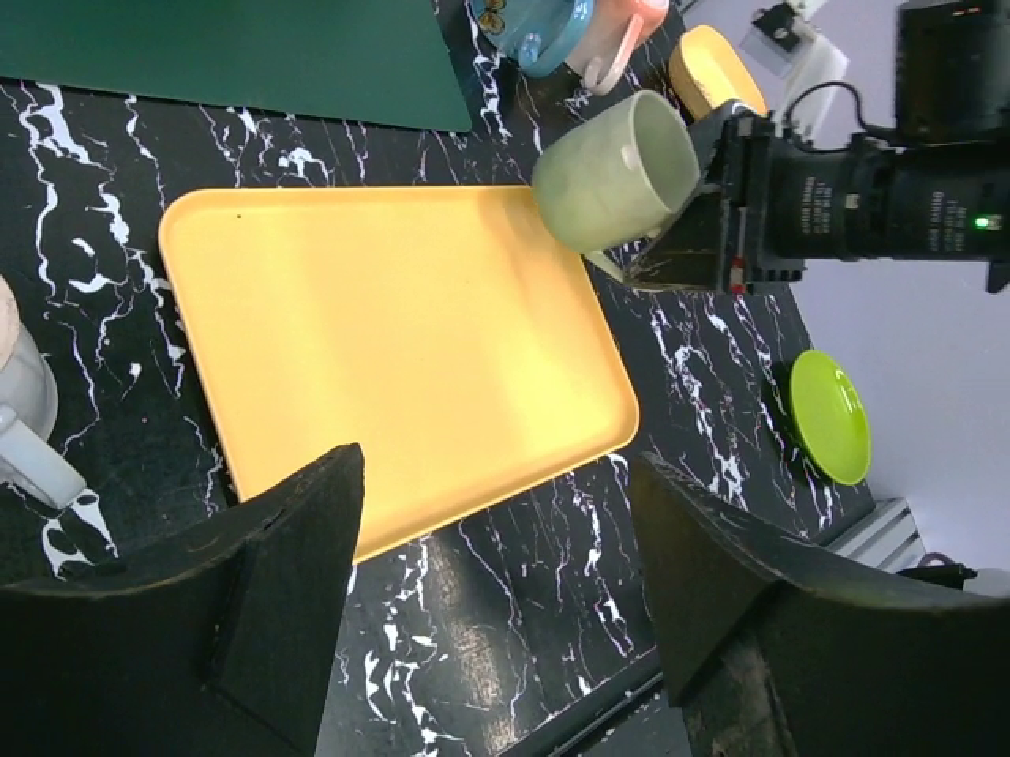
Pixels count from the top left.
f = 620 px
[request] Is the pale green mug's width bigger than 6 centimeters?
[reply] yes
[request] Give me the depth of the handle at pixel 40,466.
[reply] 22.6 centimeters
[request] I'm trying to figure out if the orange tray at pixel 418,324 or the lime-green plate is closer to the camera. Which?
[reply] the orange tray
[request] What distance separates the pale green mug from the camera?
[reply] 37.7 centimeters
